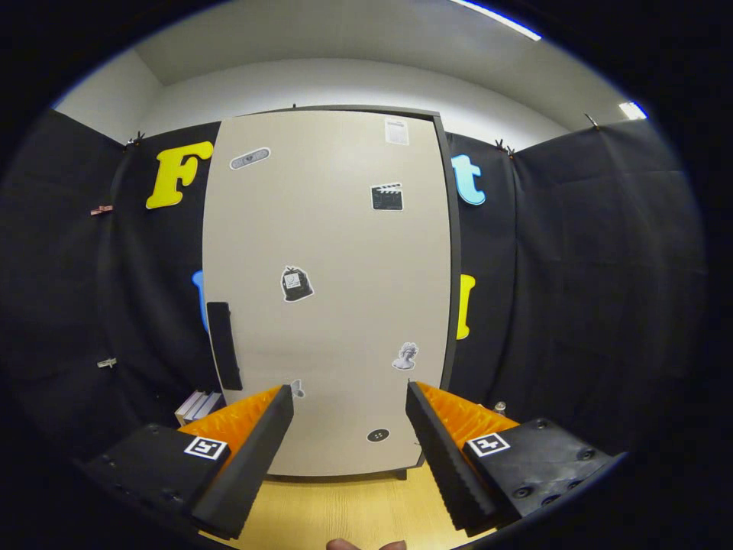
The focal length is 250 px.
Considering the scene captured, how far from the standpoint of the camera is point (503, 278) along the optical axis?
116.3cm

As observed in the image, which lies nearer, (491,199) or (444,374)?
(444,374)

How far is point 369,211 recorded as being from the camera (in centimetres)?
33.6

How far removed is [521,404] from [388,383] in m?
1.177

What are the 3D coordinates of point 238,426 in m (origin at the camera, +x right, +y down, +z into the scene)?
(-0.058, 0.080, 0.084)

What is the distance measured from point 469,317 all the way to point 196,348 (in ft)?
3.907

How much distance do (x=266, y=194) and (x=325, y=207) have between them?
84 millimetres

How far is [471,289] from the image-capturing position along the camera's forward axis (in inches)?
44.27

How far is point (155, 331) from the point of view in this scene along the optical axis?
659mm

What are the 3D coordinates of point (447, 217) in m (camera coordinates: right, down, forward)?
(0.127, -0.103, 0.367)

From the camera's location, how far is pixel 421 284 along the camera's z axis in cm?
35.8

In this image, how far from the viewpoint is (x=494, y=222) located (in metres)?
1.141

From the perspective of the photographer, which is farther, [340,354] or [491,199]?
[491,199]

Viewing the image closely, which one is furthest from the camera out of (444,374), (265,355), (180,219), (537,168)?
(537,168)

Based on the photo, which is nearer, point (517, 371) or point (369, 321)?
point (369, 321)

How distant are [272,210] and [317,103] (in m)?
1.071

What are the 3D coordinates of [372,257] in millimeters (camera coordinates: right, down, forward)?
(8, -27, 340)

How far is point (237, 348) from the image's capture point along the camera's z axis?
30.0 centimetres

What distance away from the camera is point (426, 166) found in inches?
14.05

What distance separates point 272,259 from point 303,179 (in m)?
0.133

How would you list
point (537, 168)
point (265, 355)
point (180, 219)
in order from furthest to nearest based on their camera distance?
point (537, 168) > point (180, 219) > point (265, 355)

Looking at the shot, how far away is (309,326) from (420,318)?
0.528 ft

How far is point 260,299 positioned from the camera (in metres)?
0.307
